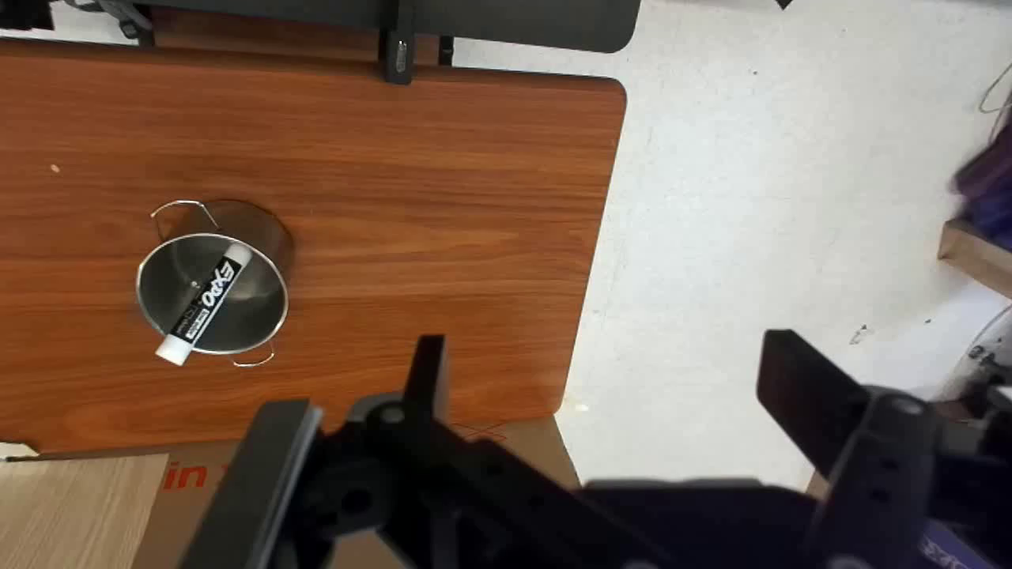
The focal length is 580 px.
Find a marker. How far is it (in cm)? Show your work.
Location: (174, 350)
Edges: (167, 360), (242, 245)
Apparent size = √((242 - 167)² + (360 - 245)²) = 137 px
Actual size ≈ 8.9 cm
Distance from the camera = focal length × actual size / apparent size = 580 × 8.9 / 137 = 37.7 cm
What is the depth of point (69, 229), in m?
0.415
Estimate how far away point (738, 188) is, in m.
1.328
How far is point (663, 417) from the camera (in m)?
1.709
